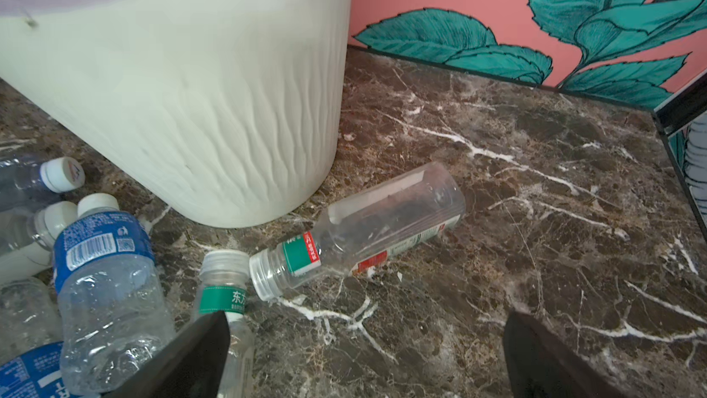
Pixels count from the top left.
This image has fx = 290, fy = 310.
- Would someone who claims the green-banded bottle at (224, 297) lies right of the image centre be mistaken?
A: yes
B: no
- A: yes
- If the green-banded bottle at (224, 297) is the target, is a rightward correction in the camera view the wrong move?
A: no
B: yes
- B: yes
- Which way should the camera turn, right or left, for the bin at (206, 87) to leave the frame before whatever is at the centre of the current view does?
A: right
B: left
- A: right
